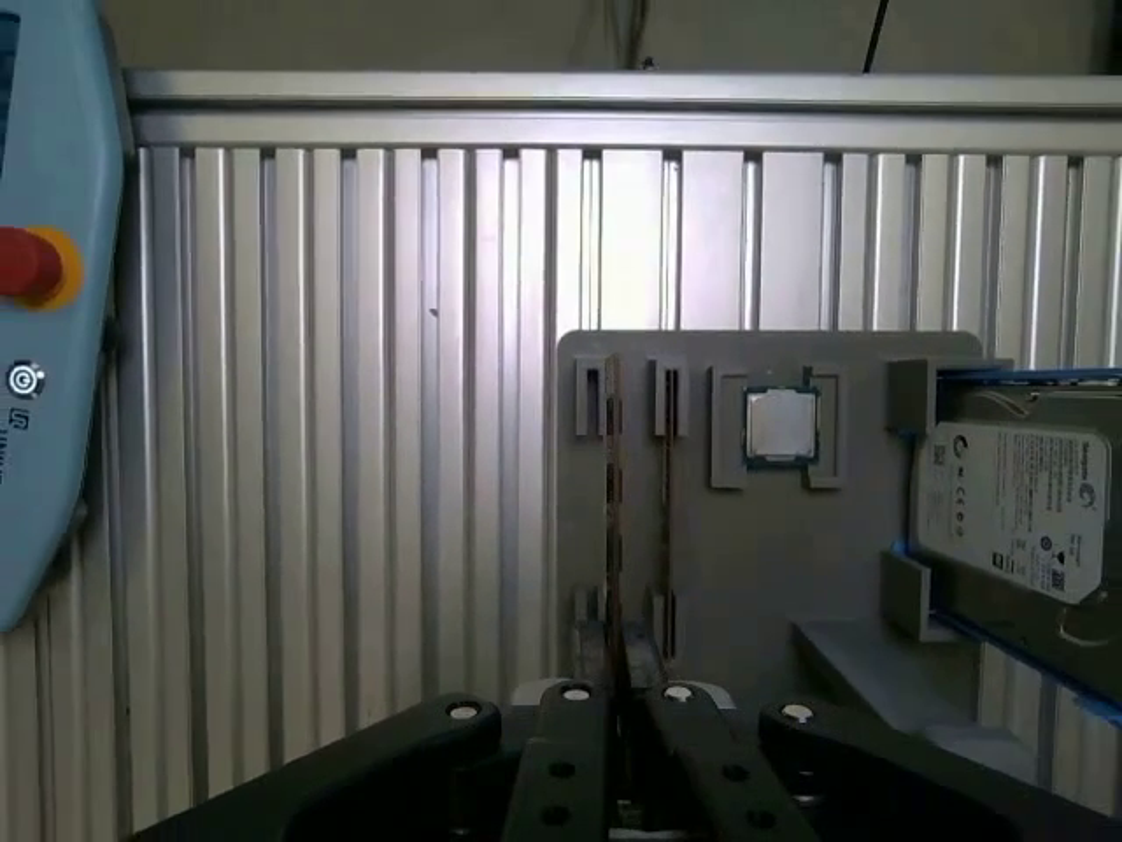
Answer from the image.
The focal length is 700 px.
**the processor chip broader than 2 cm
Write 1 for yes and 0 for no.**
1

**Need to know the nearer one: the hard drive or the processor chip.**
the hard drive

